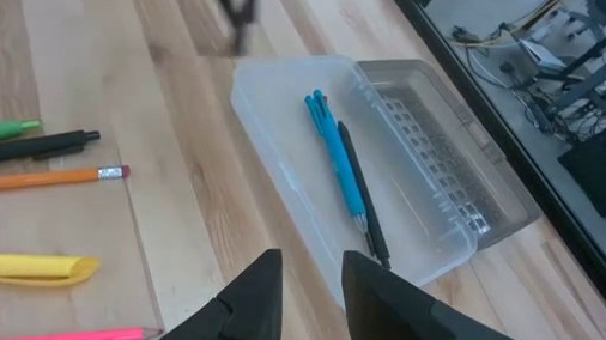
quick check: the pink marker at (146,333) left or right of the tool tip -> Left
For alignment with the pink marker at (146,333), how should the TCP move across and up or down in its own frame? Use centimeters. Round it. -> Left by 8 cm; down by 9 cm
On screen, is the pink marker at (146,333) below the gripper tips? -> Yes
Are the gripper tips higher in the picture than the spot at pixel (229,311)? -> Yes
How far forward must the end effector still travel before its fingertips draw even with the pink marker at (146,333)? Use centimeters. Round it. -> ~8 cm
